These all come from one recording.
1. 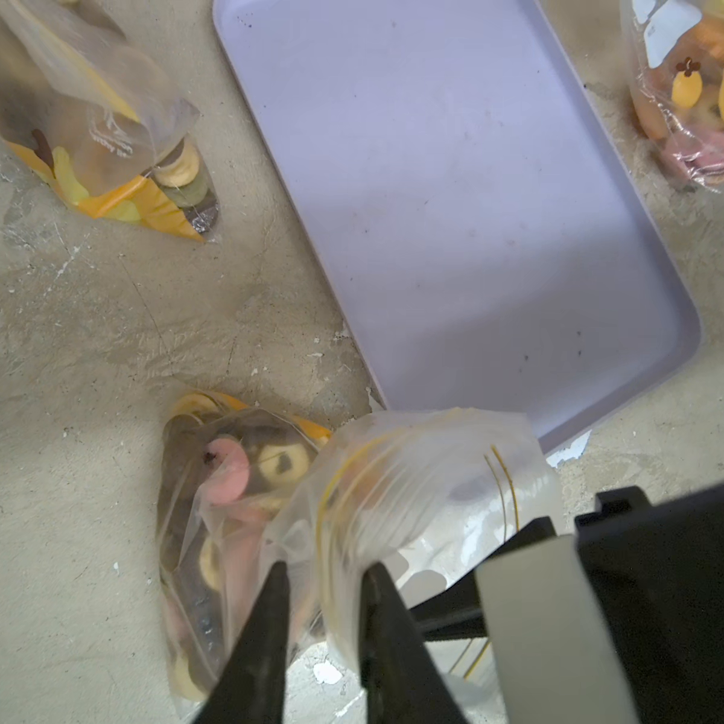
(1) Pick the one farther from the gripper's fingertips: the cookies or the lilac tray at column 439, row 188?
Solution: lilac tray
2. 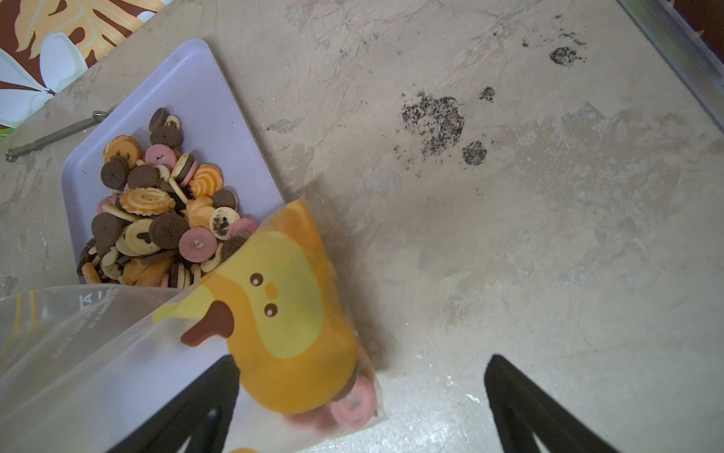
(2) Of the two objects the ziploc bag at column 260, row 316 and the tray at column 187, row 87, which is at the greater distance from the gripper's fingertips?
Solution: tray
